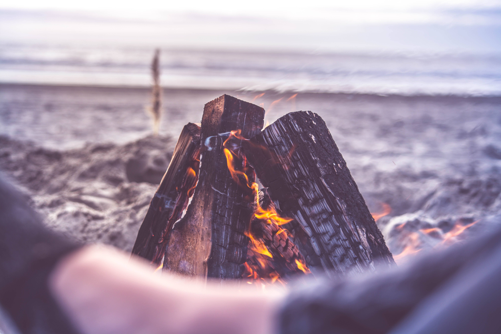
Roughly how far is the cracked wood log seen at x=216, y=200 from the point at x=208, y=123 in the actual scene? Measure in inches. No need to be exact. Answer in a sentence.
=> The distance of the cracked wood log seen at x=216, y=200 from the point at x=208, y=123 is about 6 inches.
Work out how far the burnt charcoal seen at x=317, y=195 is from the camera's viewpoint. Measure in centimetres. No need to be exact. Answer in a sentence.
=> From where the picture was taken, the burnt charcoal seen at x=317, y=195 is about 57 centimetres away.
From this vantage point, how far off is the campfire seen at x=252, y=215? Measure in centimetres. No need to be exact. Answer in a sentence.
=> From where the picture was taken, the campfire seen at x=252, y=215 is about 65 centimetres away.
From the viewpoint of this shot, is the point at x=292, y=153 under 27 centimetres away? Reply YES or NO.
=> NO
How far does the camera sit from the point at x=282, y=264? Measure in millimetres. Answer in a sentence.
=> The point at x=282, y=264 appears at a camera distance of 650 millimetres.
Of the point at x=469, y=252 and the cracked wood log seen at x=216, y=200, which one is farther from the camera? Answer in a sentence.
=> From the camera's viewpoint, the farther of the cracked wood log seen at x=216, y=200 and the point at x=469, y=252 is the cracked wood log seen at x=216, y=200.
